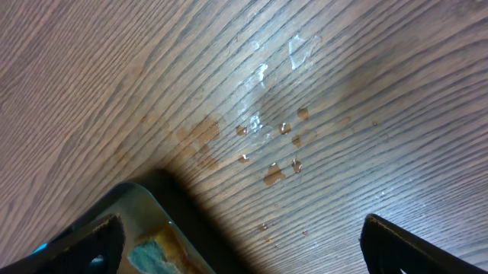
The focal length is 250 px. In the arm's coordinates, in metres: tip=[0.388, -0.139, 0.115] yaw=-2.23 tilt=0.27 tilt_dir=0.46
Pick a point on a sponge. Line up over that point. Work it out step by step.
Sponge: pixel (156, 255)
Where the gripper would land: (277, 135)
Error right in the image: about -0.111 m
Error up in the image: about -0.128 m
Image right, in the arm's axes = (cos(yaw), sin(yaw)) = (cos(-2.23), sin(-2.23)) = (-0.612, -0.790)
Image up, in the arm's axes = (-sin(yaw), cos(yaw)) = (0.790, -0.612)
Move = error right * image right + error up * image up = -0.111 * (-0.612, -0.790) + (-0.128) * (0.790, -0.612) = (-0.033, 0.166) m
Goal = tip + move = (0.388, -0.139) + (-0.033, 0.166) = (0.355, 0.027) m
Length of the move = sqrt((-0.033)^2 + 0.166^2) = 0.169 m
Lined up before the move (within 0.02 m)? 0.169 >= 0.02, so no
